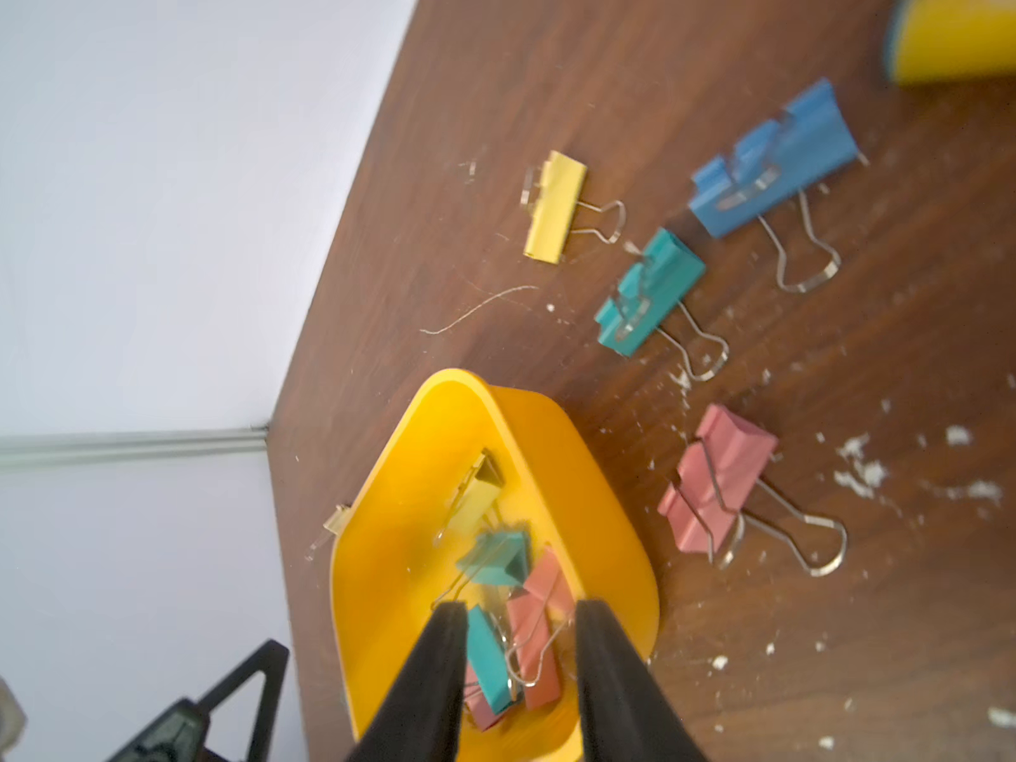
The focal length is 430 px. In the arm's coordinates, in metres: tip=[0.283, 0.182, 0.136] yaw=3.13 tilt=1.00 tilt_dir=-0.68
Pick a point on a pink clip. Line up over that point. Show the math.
Pink clip: pixel (716, 489)
Going straight down, the gripper lands at: (738, 536)
Offset right in the picture ~ -0.003 m
Offset up in the picture ~ 0.019 m
Picture right, in the arm's axes = (cos(yaw), sin(yaw)) = (cos(3.13), sin(3.13)) = (-1.000, 0.012)
Picture up, in the arm's axes = (-sin(yaw), cos(yaw)) = (-0.012, -1.000)
Move = offset right * picture right + offset up * picture up = -0.003 * (-1.000, 0.012) + 0.019 * (-0.012, -1.000) = (0.003, -0.019) m
New position = tip + move = (0.283, 0.182) + (0.003, -0.019) = (0.286, 0.163) m
Length of the move = sqrt(0.003**2 + (-0.019)**2) = 0.019 m
Lined up before the move (within 0.02 m)? 0.019 < 0.02, so yes
